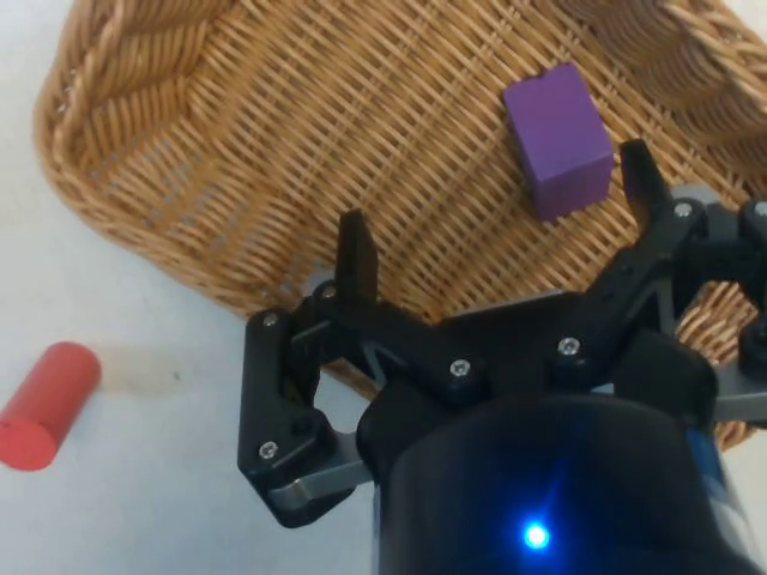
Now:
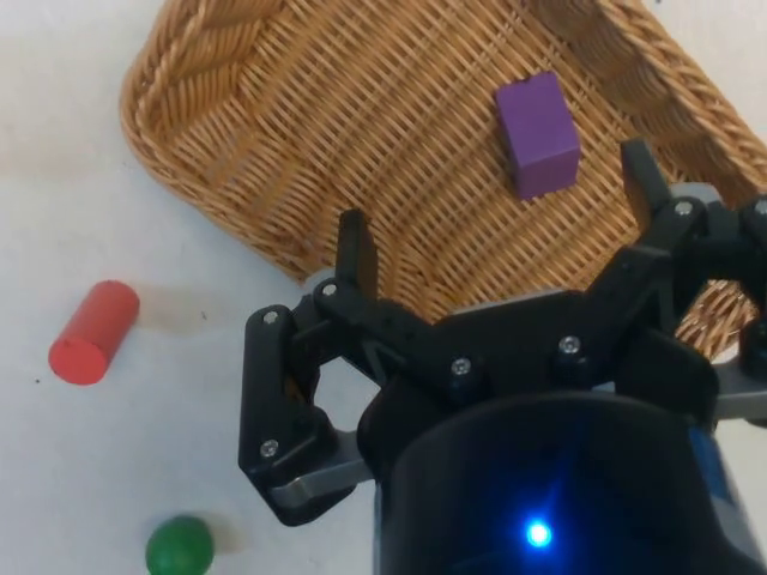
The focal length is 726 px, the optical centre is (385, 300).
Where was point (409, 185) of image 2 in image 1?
[404, 210]
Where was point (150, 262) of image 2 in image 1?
[108, 318]
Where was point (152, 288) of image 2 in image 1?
[114, 349]
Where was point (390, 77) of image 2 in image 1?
[371, 82]
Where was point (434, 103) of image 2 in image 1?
[428, 110]
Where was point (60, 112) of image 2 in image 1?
out of view
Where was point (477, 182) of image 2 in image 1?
[487, 203]
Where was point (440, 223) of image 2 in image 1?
[445, 254]
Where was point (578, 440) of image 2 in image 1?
on the gripper
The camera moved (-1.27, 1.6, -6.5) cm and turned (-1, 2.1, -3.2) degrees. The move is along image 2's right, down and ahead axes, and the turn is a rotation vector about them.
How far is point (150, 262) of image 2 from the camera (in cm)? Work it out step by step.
In image 1: (108, 318)
Lens distortion: small
Without the rotation = (108, 318) rotated by (1, -2.1, 3.2) degrees = (77, 289)
Parallax in x = 77 − 150 = -73 px
Pixels from centre = 77 − 385 = -308 px
Depth = (focal length × move right − pixels from centre × move ahead) / parallax = (726 × (-1.27) − (-308) × (-6.5)) / (-73) = (-922.02 − 2002) / (-73) = -2924.02 / (-73) = 40.1 cm
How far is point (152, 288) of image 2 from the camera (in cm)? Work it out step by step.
In image 1: (114, 349)
Lens distortion: small
Without the rotation = (114, 349) rotated by (1, -2.1, 3.2) degrees = (82, 321)
Parallax in x = 82 − 152 = -70 px
Pixels from centre = 82 − 385 = -303 px
Depth = (focal length × move right − pixels from centre × move ahead) / parallax = (726 × (-1.27) − (-303) × (-6.5)) / (-70) = (-922.02 − 1969.5) / (-70) = -2891.52 / (-70) = 41.3 cm
